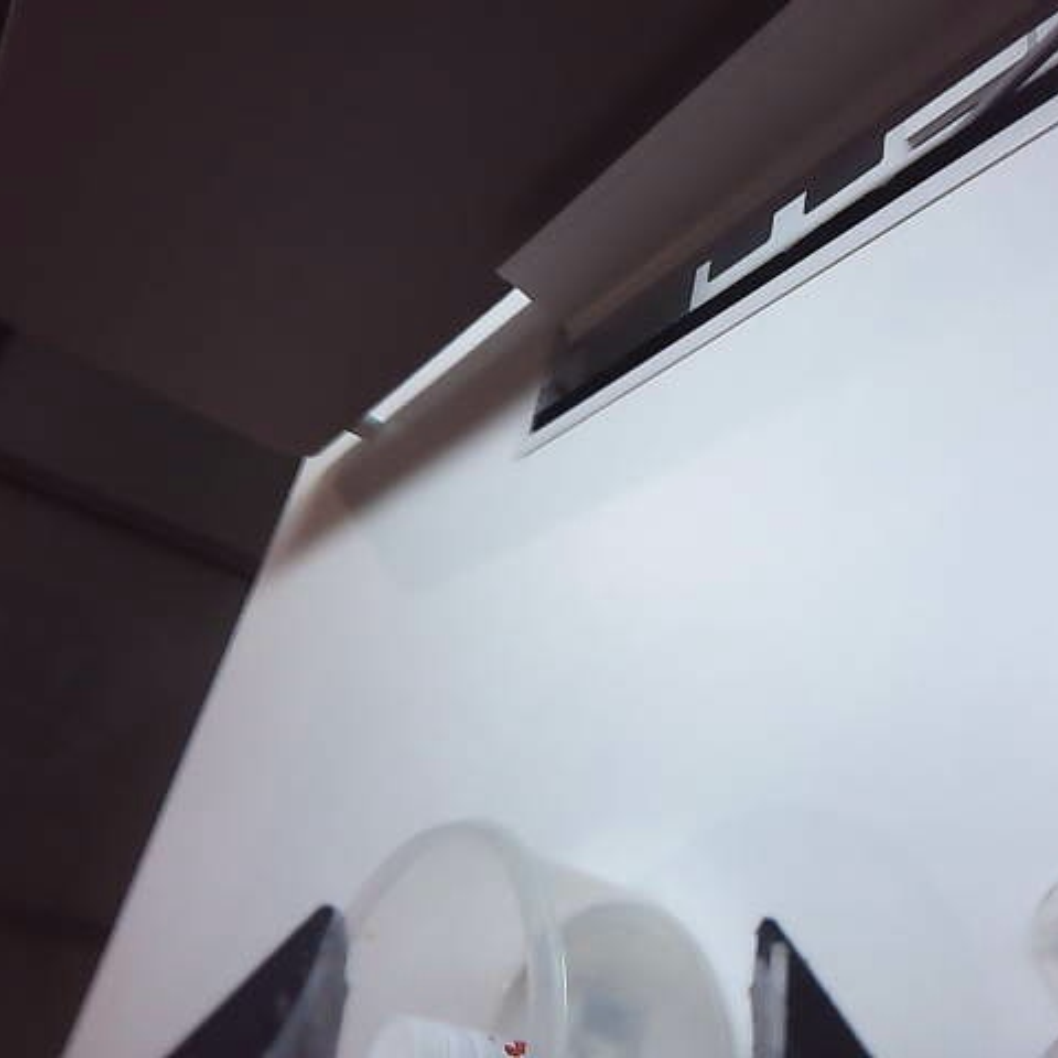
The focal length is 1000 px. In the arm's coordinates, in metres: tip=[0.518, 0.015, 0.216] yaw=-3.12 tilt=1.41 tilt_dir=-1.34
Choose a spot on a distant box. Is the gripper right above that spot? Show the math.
Distant box: at (474, 904)
Going straight down, the gripper lands: right of the picture
Offset right in the picture ≈ -0.235 m
Offset up in the picture ≈ 0.108 m
Picture right, in the arm's axes = (cos(yaw), sin(yaw)) = (cos(-3.12), sin(-3.12)) = (-1.000, -0.022)
Picture up, in the arm's axes = (-sin(yaw), cos(yaw)) = (0.022, -1.000)
Move = offset right × picture right + offset up × picture up = -0.235 × (-1.000, -0.022) + 0.108 × (0.022, -1.000) = (0.237, -0.103) m
Goal = tip + move = (0.518, 0.015) + (0.237, -0.103) = (0.755, -0.088) m
Distance to move = √(0.237² + (-0.103)²) = 0.258 m
Lined up (within 0.02 m)? 0.258 ≥ 0.02, so no
